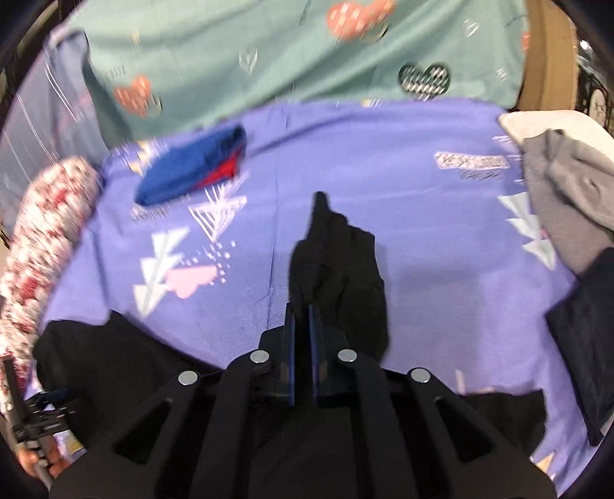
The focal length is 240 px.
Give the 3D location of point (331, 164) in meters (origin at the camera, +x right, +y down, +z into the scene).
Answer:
(0.044, -0.140, 0.364)

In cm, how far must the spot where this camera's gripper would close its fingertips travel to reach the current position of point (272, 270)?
16.2

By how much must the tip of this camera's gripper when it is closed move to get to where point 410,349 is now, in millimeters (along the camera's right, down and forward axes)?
(103, 60, 72)

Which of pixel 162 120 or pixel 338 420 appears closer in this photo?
pixel 338 420

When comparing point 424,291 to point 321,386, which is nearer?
point 321,386

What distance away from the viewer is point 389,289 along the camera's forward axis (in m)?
0.244

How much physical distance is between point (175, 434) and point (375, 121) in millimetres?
490

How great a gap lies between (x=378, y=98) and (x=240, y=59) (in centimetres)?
33.3

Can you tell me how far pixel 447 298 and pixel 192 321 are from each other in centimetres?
30.4

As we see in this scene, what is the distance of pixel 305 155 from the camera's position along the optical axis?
38.5 cm

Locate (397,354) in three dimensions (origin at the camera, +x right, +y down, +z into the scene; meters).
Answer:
(0.090, 0.100, 0.201)

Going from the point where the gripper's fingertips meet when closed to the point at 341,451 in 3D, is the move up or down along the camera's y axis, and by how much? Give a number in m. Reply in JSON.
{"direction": "down", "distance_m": 0.136}

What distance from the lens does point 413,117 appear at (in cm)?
38.2

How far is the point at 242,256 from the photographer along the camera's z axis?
307 mm

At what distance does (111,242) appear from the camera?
0.391m

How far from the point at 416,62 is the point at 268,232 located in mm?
541

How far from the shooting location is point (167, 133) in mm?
540

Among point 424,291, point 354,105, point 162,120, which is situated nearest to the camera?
point 424,291

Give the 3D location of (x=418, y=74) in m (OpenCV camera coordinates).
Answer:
(0.284, -0.439, 0.412)

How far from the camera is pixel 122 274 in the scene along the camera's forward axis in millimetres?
338

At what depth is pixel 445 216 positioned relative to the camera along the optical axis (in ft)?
0.935

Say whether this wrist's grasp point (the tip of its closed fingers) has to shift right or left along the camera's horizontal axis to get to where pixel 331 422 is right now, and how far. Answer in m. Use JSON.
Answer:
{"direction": "right", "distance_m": 0.023}

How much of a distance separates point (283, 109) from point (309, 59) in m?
0.134

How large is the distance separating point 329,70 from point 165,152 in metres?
0.408

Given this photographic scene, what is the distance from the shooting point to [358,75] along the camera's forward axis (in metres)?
0.419

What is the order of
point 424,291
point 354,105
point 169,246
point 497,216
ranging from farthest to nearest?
1. point 354,105
2. point 169,246
3. point 497,216
4. point 424,291

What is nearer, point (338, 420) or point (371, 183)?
point (338, 420)
